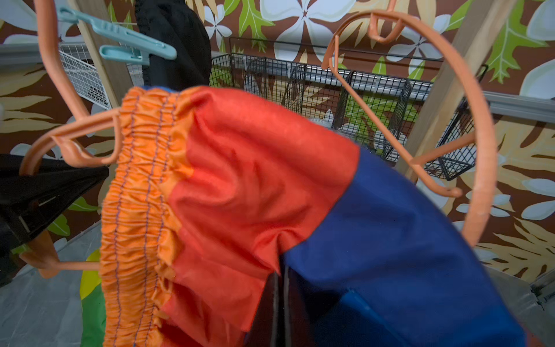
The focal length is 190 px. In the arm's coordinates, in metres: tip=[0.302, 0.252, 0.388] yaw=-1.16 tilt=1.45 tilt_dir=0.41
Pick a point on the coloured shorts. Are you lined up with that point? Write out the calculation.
Coloured shorts: at (255, 180)
Spot straight below the gripper: (286, 285)
Offset right in the image ≈ -0.016 m
Offset up in the image ≈ 0.014 m
Image right, in the arm's axes = (cos(yaw), sin(yaw)) = (cos(-1.16), sin(-1.16)) = (0.399, -0.917)
Image up, in the arm's axes = (-sin(yaw), cos(yaw)) = (0.917, 0.399)
Move = offset right × image right + offset up × image up = -0.016 × (0.399, -0.917) + 0.014 × (0.917, 0.399) = (0.006, 0.020) m
Target = tip + move = (0.302, 0.252) + (0.006, 0.020) = (0.308, 0.272) m
Length of the move = √(0.006² + 0.020²) = 0.021 m
Lined up (within 0.02 m)? 0.021 ≥ 0.02, so no
